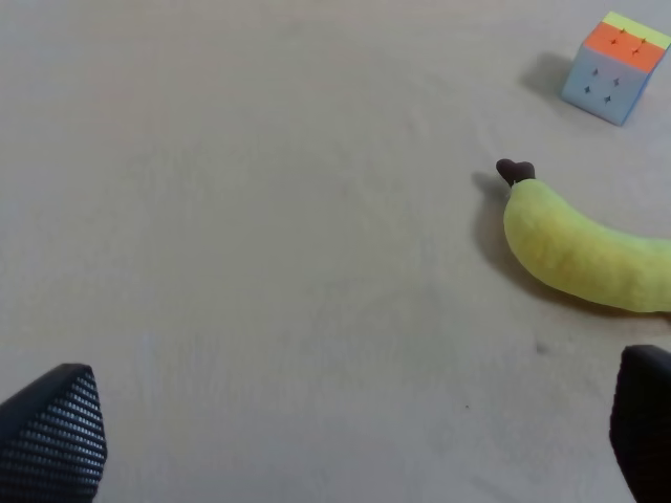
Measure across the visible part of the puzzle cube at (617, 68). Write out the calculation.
Real span: about 5.6 cm
Edges: (578, 49), (646, 83)
Apparent span = sqrt((646 - 578)^2 + (83 - 49)^2) = 76 px
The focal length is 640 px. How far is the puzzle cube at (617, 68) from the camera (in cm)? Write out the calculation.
Depth = focal length * real span / apparent span = 640 * 5.6 / 76 = 47.2 cm
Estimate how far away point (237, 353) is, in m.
0.397
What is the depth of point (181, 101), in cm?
51.8
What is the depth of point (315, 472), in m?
0.360
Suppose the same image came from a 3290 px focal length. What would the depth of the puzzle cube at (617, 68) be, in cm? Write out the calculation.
Depth = focal length * real span / apparent span = 3290 * 5.6 / 76 = 242.4 cm
